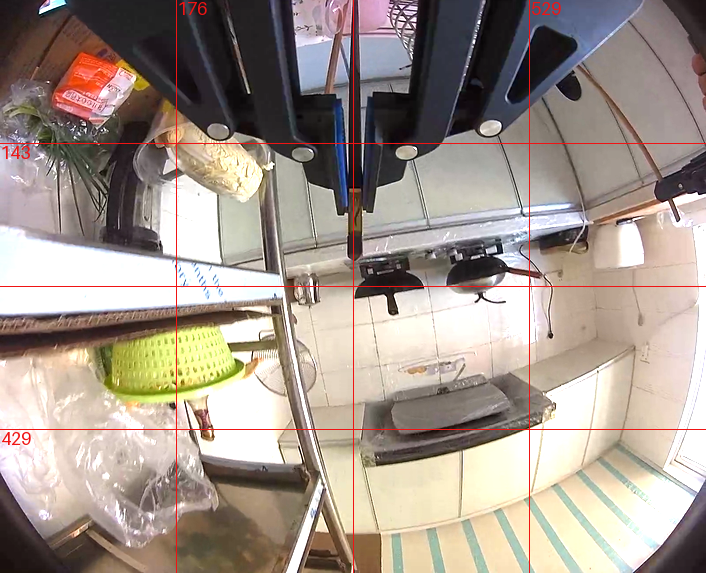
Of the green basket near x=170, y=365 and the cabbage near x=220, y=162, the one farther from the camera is the cabbage.
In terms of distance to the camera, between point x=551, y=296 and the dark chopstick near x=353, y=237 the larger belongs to point x=551, y=296.
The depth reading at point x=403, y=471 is 100 centimetres.
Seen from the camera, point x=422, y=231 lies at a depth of 90 centimetres.
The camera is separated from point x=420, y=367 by 142 centimetres.
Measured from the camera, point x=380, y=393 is 143 centimetres away.
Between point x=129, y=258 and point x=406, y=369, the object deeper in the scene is point x=406, y=369.
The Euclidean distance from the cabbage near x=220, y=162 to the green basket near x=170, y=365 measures 32 centimetres.
